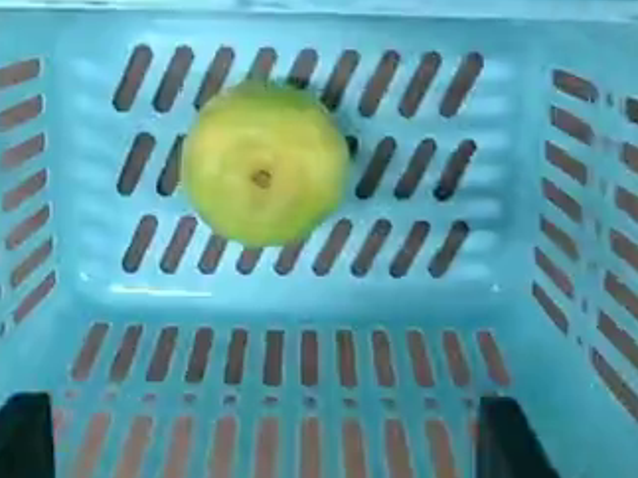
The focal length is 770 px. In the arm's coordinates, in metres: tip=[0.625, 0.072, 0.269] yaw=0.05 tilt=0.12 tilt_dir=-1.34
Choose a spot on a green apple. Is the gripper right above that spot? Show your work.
Green apple: at (263, 147)
Spot straight below the gripper: (289, 165)
Gap right in the image ≈ -0.012 m
Gap up in the image ≈ 0.009 m
Image right, in the arm's axes = (cos(yaw), sin(yaw)) = (cos(0.05), sin(0.05)) = (0.999, 0.050)
Image up, in the arm's axes = (-sin(yaw), cos(yaw)) = (-0.050, 0.999)
Move = gap right * image right + gap up * image up = -0.012 * (0.999, 0.050) + 0.009 * (-0.050, 0.999) = (-0.012, 0.008) m
New position = tip + move = (0.625, 0.072) + (-0.012, 0.008) = (0.613, 0.080) m
Length of the move = sqrt((-0.012)^2 + 0.008^2) = 0.014 m
Lined up (within 0.02 m)? 0.014 < 0.02, so yes
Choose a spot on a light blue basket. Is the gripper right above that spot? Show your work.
Light blue basket: at (575, 127)
Spot straight below the gripper: (289, 165)
Gap right in the image ≈ 0.136 m
Gap up in the image ≈ 0.014 m
Image right, in the arm's axes = (cos(yaw), sin(yaw)) = (cos(0.05), sin(0.05)) = (0.999, 0.050)
Image up, in the arm's axes = (-sin(yaw), cos(yaw)) = (-0.050, 0.999)
Move = gap right * image right + gap up * image up = 0.136 * (0.999, 0.050) + 0.014 * (-0.050, 0.999) = (0.135, 0.021) m
New position = tip + move = (0.625, 0.072) + (0.135, 0.021) = (0.760, 0.093) m
Length of the move = sqrt(0.135^2 + 0.021^2) = 0.137 m
Lined up (within 0.02 m)? 0.137 >= 0.02, so no
